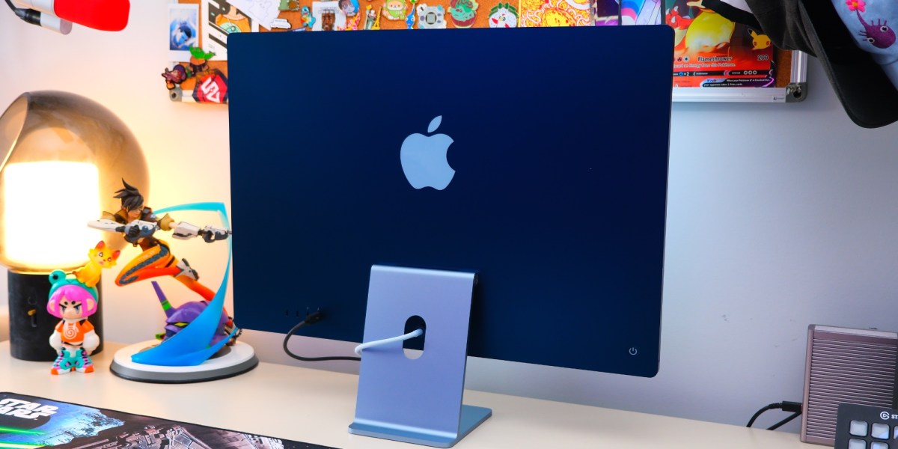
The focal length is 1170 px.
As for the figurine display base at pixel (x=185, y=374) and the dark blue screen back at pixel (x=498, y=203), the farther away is the figurine display base.
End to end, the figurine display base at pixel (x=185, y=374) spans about 0.7ft.
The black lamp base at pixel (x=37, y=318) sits 5.7ft from the camera.
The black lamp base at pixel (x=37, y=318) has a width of 0.5ft.
